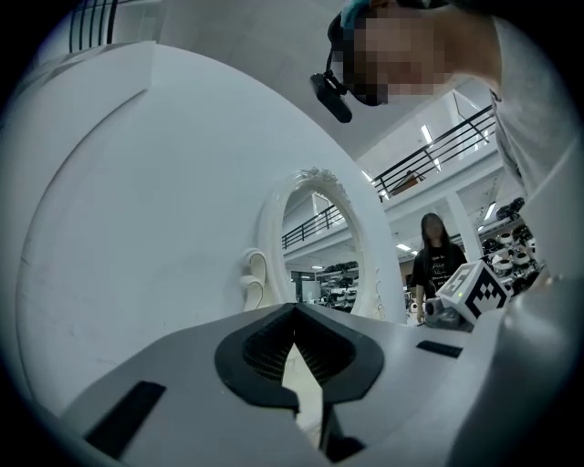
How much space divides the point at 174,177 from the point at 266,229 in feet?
0.904

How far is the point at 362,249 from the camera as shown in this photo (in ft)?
2.069

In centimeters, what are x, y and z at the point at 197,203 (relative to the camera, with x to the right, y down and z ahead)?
(-22.6, -7.4, 29.1)

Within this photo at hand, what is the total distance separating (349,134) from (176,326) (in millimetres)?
4991

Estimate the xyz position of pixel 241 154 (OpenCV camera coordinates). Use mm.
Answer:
(-164, -262, 401)

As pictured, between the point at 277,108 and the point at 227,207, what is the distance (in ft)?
2.400

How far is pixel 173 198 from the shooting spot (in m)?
0.260

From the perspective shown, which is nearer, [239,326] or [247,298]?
[239,326]

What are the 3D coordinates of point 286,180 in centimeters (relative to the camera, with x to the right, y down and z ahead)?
(-1.9, -18.4, 44.8)

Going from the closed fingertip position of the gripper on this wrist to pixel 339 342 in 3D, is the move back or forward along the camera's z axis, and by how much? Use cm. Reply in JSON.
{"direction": "back", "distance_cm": 5.2}

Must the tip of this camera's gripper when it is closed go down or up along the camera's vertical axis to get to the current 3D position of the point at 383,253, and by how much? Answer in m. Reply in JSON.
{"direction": "down", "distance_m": 0.072}

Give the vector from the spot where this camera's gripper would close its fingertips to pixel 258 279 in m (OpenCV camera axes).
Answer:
(-0.082, 0.049, 0.188)

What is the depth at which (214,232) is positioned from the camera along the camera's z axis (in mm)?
298

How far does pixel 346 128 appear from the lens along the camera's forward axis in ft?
10.848

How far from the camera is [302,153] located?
0.590 meters

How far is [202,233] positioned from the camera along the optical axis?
0.922 feet

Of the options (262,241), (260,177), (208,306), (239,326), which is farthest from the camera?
(260,177)

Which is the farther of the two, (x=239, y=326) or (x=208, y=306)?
(x=208, y=306)

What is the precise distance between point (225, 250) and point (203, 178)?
0.666ft

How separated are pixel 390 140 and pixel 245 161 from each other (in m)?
4.936

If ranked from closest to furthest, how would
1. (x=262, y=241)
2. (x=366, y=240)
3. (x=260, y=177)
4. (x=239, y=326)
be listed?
(x=239, y=326) < (x=262, y=241) < (x=260, y=177) < (x=366, y=240)

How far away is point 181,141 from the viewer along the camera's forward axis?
0.969 feet

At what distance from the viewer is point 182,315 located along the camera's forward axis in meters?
0.212

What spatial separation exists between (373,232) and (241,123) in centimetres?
90.4

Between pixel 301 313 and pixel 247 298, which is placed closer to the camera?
pixel 301 313

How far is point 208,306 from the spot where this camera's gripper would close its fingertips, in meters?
0.251

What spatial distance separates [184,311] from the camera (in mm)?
218
